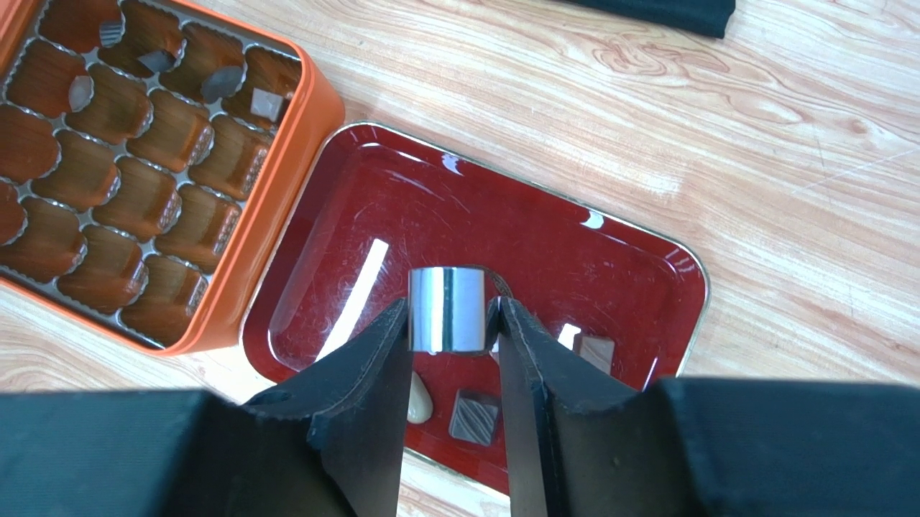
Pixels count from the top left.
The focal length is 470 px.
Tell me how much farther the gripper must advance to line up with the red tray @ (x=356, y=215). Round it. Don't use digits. Twelve centimetres
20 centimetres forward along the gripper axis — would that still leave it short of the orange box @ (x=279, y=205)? No
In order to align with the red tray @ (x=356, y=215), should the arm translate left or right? Left
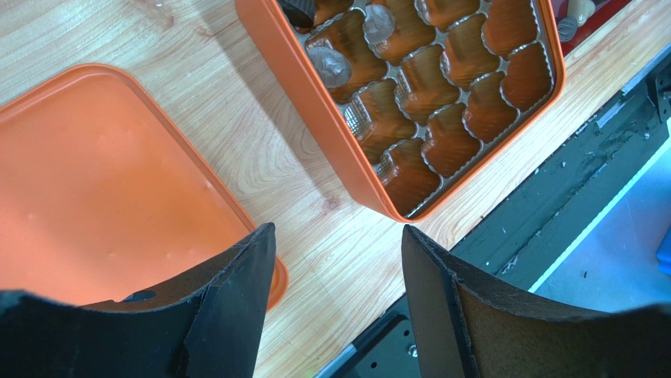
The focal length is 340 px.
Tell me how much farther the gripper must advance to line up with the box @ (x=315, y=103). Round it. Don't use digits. Eight centimetres
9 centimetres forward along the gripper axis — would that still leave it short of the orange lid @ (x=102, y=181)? No
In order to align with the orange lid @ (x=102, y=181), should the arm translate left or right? Left
